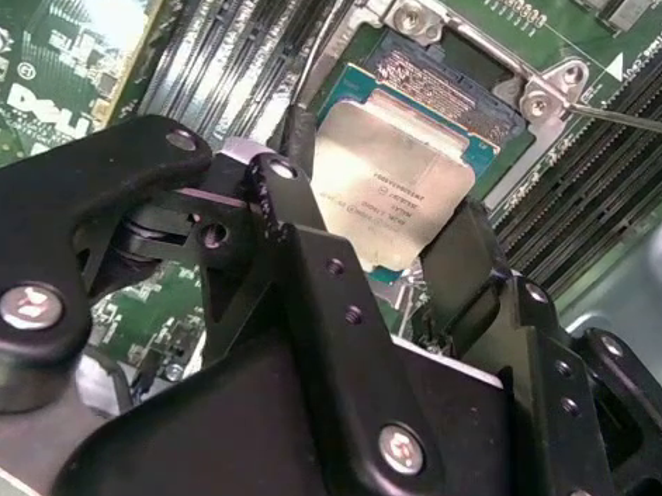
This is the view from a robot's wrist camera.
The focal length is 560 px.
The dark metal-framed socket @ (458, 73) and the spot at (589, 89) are 1.6 inches apart.
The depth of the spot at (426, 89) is 6.3 inches.
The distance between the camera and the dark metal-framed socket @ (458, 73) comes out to 6.3 inches.
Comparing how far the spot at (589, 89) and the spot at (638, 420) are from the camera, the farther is the spot at (589, 89).
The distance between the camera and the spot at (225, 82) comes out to 6.5 inches.
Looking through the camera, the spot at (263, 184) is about 4.1 inches away.
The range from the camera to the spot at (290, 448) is 2.6 inches.
